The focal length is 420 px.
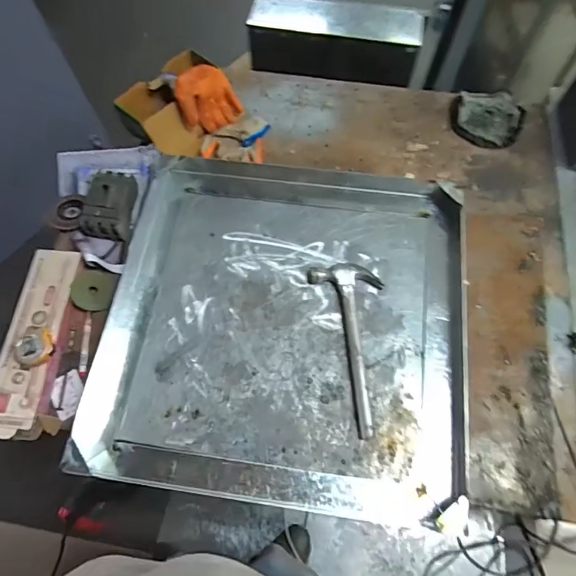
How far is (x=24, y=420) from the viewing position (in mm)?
685

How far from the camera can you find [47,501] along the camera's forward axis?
188.0 centimetres

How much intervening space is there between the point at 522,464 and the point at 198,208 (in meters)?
0.740

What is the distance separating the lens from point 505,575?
3.819 feet

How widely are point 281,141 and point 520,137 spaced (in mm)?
568

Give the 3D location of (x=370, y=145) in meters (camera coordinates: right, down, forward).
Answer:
(0.194, -0.334, 0.983)

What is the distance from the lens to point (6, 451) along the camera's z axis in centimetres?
182.2

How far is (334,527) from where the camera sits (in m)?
1.200

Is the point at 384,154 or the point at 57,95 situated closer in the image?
the point at 384,154

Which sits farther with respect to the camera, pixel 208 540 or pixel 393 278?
pixel 208 540

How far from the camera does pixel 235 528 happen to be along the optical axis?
1.232m

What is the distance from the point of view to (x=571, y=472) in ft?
2.185

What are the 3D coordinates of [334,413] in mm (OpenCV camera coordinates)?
(78, 212, 707)

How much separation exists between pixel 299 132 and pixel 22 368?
75.7cm

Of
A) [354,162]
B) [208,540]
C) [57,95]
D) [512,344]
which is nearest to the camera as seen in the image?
[512,344]

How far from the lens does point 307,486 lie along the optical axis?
0.664 meters

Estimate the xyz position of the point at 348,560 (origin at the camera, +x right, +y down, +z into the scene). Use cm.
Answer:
(16.9, 76.6, 117.9)

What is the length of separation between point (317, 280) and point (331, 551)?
853 mm

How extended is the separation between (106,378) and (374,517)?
2.989 feet

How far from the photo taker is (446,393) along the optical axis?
726 millimetres

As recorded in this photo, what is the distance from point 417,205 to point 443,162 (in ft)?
0.516

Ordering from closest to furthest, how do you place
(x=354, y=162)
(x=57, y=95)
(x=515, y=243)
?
(x=515, y=243)
(x=354, y=162)
(x=57, y=95)
